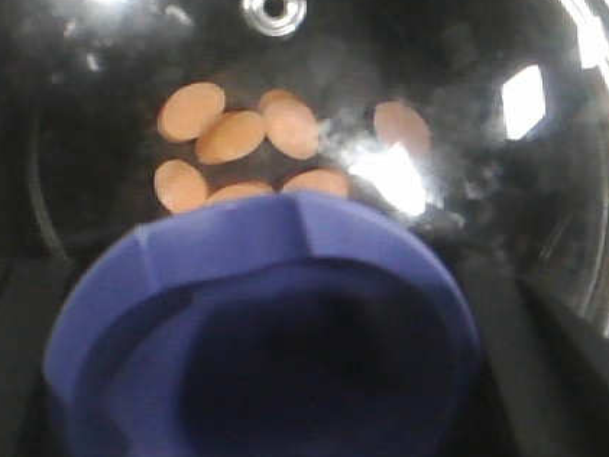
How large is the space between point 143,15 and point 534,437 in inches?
7.37

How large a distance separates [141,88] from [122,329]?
6.56 inches

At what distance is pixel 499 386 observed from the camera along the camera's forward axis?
9.0 centimetres

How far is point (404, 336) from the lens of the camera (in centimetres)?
8.9

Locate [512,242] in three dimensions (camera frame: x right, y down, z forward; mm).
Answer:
(66, 4, 234)

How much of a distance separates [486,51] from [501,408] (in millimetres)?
167

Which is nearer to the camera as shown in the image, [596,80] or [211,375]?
[211,375]

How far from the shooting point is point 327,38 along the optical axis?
0.240 meters

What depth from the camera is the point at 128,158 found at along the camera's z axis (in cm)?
24.0

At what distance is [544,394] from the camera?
0.090 metres

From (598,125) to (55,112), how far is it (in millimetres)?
164

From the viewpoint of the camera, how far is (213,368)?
87 millimetres

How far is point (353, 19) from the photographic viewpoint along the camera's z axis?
0.237 meters

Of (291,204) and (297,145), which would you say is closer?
(291,204)

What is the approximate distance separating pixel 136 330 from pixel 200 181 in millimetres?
171

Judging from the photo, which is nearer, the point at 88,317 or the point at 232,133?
the point at 88,317

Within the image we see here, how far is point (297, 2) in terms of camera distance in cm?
23.2

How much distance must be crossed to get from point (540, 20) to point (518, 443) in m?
0.173

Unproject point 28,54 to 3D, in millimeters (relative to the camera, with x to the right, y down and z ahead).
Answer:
(-86, -54, 212)

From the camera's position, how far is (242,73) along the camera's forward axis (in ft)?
0.788

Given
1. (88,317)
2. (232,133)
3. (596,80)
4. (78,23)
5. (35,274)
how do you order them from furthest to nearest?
1. (232,133)
2. (78,23)
3. (596,80)
4. (35,274)
5. (88,317)

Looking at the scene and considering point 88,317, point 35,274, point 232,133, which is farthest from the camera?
point 232,133

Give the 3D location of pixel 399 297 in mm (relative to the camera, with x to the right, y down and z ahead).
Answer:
(11, 8, 86)
